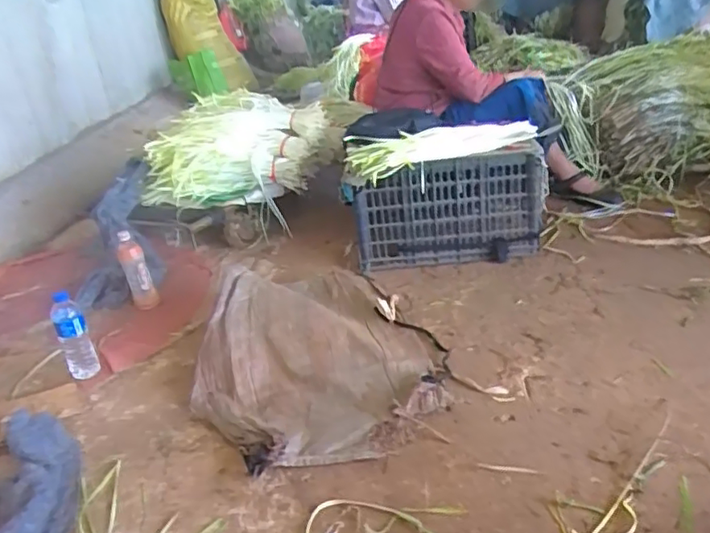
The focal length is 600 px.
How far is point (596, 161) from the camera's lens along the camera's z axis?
6.636 feet

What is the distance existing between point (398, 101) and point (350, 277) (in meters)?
0.617

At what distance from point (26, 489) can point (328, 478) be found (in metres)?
0.524

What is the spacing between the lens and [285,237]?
201.3 cm

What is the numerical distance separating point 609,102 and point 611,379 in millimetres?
1201

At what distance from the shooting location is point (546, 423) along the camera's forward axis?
110.1 centimetres

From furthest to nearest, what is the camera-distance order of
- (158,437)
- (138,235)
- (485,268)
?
(138,235), (485,268), (158,437)

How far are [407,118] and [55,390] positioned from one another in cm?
118.2

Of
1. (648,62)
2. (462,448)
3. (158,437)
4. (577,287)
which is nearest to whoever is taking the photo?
(462,448)

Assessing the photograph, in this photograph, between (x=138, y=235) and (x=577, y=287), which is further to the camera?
(x=138, y=235)

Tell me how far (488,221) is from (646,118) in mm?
774

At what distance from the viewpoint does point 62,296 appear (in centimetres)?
134.7

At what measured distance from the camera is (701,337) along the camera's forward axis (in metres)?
1.265

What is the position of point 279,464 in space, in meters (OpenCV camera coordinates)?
(-0.132, 0.349, 1.061)

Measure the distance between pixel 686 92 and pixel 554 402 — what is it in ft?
4.627

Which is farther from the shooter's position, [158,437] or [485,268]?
[485,268]

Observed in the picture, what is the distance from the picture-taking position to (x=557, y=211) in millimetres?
1923

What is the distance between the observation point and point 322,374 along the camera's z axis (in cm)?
126.0

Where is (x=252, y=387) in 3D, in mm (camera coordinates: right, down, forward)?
(-217, 256, 1274)

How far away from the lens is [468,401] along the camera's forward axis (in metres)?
1.177

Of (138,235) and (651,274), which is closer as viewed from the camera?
(651,274)

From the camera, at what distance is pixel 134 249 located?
1617 mm

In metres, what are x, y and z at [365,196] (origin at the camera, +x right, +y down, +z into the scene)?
(0.027, -0.189, 1.635)
